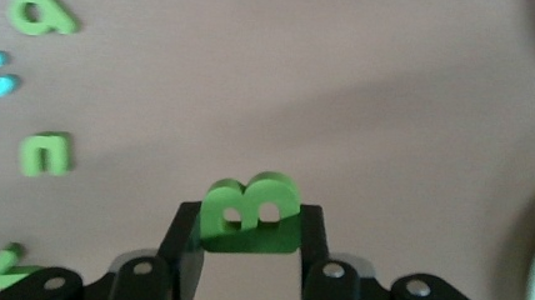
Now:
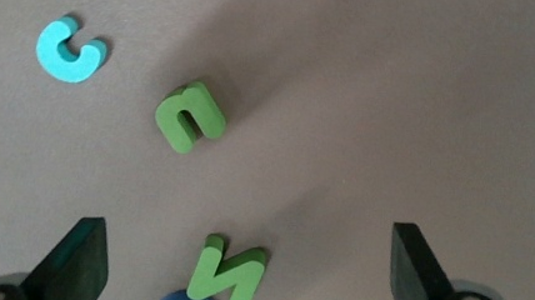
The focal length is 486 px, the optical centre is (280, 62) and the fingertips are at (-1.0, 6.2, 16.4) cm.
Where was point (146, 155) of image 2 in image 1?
[0, 166]
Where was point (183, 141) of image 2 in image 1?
[30, 168]
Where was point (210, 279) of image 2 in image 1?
out of view
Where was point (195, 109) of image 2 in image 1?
[51, 151]
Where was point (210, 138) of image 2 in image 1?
[51, 174]
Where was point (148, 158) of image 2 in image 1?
[0, 168]
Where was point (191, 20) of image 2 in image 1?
[81, 94]
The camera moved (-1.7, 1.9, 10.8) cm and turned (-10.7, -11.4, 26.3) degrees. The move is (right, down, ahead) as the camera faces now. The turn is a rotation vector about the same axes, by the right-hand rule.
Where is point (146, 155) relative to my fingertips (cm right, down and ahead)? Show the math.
Match in image 1: (0, 166)
Lens distortion: small, but the parallax is too slight for a reliable depth
Depth by eye ≈ 21.0 cm
Right of the camera = (x - centre x) * depth / focal length = (146 - 280) * 21.0 / 486 = -5.8 cm
Down from the camera = (y - centre y) * depth / focal length = (155 - 62) * 21.0 / 486 = 4.0 cm
From the fingertips = (right, down, depth) - fingertips = (-5.8, 4.0, 21.0) - (-1.0, 6.2, 16.4) = (-4.8, -2.2, 4.6) cm
Between the fingers? no
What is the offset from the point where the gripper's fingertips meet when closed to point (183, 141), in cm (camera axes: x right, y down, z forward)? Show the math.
Match in image 1: (30, 168)
Lens distortion: small
Without the rotation = (30, 168) rotated by (10.7, 11.4, -26.3) degrees = (191, 143)
Shift in x = 191 - 183 = 8 px, too small to triangulate
Depth by eye ≈ 20.0 cm
Right of the camera = (x - centre x) * depth / focal length = (183 - 280) * 20.0 / 486 = -4.0 cm
Down from the camera = (y - centre y) * depth / focal length = (141 - 62) * 20.0 / 486 = 3.3 cm
From the fingertips = (right, down, depth) - fingertips = (-4.0, 3.3, 20.0) - (-1.0, 6.2, 16.4) = (-3.0, -2.9, 3.6) cm
Between the fingers? no
